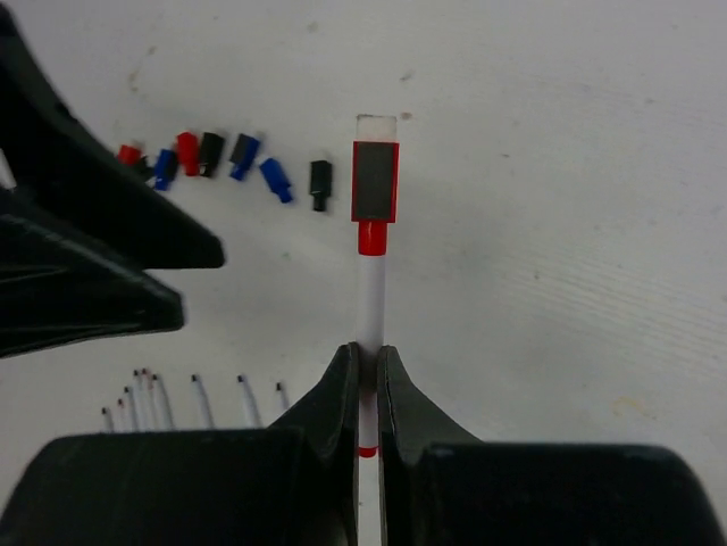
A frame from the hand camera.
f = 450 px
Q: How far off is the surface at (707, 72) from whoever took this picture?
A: 23.0 centimeters
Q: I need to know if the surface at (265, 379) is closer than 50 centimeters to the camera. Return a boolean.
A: true
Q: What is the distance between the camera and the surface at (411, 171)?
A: 28.7 centimeters
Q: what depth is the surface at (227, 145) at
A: 34.6 centimeters
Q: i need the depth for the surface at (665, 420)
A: 22.5 centimeters
